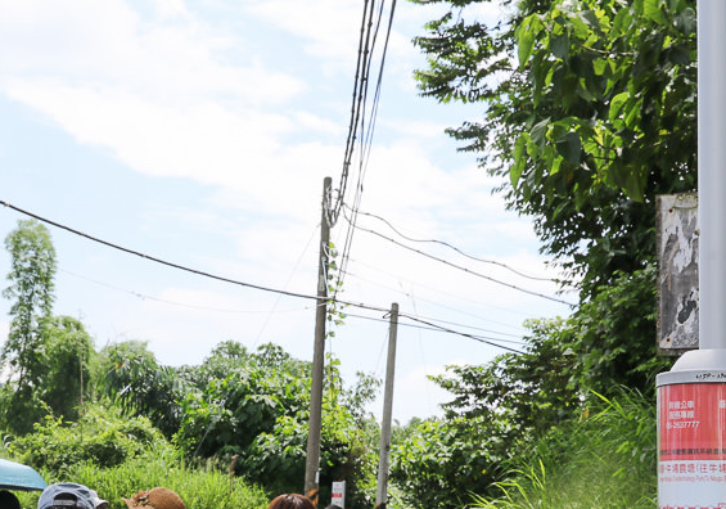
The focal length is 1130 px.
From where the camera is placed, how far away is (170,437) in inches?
1695

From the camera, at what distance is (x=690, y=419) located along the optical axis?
2.26m

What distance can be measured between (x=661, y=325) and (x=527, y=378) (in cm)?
2144

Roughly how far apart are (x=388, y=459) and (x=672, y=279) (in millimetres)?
26142

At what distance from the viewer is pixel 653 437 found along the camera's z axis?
765cm

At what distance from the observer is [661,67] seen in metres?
5.34

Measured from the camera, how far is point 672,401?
2.30 meters

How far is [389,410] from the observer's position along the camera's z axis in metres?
27.3

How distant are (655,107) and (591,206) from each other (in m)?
1.68

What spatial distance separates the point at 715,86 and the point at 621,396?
339 inches

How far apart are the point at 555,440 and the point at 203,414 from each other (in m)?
23.4

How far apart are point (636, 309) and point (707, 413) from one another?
9.03m

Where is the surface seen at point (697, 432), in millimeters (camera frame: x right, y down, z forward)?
(672, 357, 2242)

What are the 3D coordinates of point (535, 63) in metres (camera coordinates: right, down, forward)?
(0.76, -0.83, 5.01)

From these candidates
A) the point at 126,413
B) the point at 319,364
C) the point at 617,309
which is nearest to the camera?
the point at 617,309

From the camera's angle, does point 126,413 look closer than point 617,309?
No

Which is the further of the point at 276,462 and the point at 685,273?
the point at 276,462

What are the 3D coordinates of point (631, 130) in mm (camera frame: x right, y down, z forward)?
(1250, -575, 5281)

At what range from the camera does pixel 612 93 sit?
6.03 m

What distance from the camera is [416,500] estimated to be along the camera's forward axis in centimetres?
2870

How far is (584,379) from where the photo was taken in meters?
11.5

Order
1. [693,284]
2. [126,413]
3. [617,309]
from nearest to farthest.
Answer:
[693,284], [617,309], [126,413]

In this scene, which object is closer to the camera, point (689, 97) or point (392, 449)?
point (689, 97)
